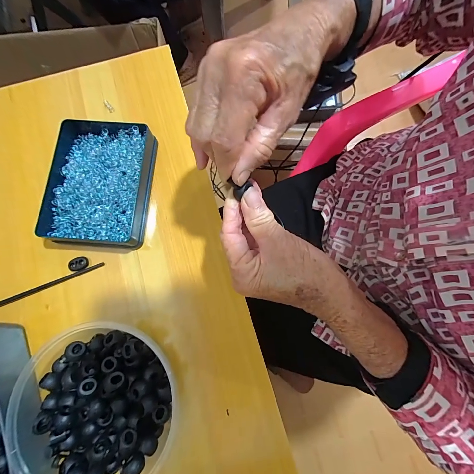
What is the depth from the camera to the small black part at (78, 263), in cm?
28.7
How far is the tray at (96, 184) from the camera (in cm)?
29.7
